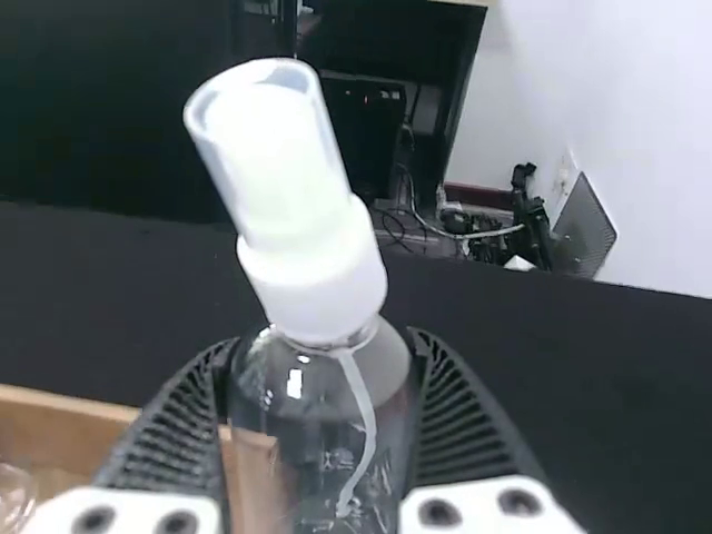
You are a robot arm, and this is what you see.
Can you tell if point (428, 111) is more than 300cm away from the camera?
No
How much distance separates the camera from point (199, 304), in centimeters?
34cm
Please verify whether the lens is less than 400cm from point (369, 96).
Yes
